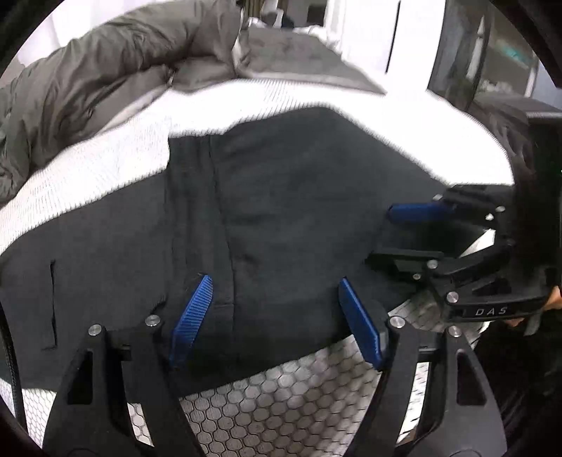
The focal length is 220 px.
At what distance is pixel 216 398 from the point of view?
101 mm

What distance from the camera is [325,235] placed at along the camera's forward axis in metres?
0.17

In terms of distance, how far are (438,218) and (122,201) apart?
299 mm

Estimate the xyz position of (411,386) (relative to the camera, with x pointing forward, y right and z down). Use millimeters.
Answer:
(41, 40, 47)

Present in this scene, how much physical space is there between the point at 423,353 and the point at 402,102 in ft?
2.19

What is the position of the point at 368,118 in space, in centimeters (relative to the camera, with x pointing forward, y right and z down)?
(37.4, 18.7, -21.3)

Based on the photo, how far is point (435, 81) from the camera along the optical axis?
1.18m

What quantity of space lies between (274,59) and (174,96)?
1.085ft

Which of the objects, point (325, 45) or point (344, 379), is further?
point (325, 45)

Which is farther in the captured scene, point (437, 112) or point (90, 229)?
point (437, 112)

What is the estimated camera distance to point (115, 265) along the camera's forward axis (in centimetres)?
14.7

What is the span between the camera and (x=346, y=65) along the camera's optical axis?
0.59 meters

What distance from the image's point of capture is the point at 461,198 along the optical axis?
122mm

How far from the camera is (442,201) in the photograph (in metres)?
0.13

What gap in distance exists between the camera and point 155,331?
66mm

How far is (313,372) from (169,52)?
2.484ft
